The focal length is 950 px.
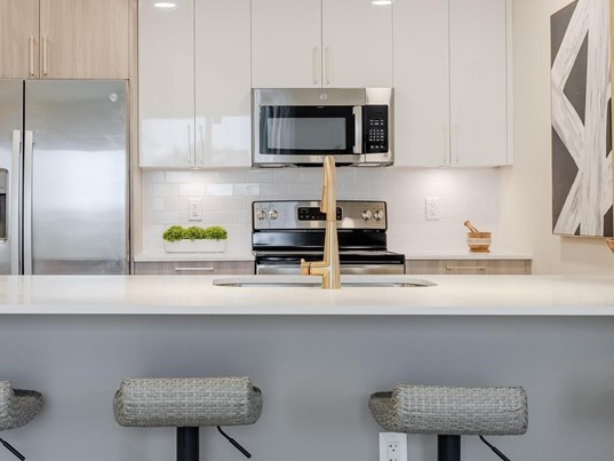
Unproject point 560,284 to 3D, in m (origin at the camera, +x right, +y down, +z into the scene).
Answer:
(0.81, 0.17, 3.12)

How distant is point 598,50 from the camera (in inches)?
152

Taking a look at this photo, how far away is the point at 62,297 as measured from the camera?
2.54m

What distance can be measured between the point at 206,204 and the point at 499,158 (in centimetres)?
162

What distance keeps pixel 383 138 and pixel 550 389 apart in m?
2.41

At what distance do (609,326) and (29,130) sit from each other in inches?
113

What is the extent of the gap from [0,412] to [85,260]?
225 cm

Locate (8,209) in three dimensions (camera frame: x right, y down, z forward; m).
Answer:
(-1.43, -0.10, 4.46)

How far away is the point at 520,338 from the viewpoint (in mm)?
2805

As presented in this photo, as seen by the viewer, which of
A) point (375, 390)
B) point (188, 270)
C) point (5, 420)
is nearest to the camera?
point (5, 420)

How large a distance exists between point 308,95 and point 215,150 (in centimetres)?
57

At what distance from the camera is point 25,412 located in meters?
2.48

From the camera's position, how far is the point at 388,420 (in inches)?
96.1

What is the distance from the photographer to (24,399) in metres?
2.50

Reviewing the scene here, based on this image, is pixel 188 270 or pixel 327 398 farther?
pixel 188 270

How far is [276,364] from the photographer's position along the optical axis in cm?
278

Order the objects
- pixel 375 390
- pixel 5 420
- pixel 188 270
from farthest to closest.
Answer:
pixel 188 270 → pixel 375 390 → pixel 5 420

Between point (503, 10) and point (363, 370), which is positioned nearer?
point (363, 370)

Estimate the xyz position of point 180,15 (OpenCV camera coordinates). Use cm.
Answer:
(-68, -115, 500)

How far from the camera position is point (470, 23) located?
5.14 metres

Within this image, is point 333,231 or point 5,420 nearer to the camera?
point 5,420

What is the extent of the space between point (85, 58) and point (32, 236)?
93 centimetres

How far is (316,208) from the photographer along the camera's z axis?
5.34 m
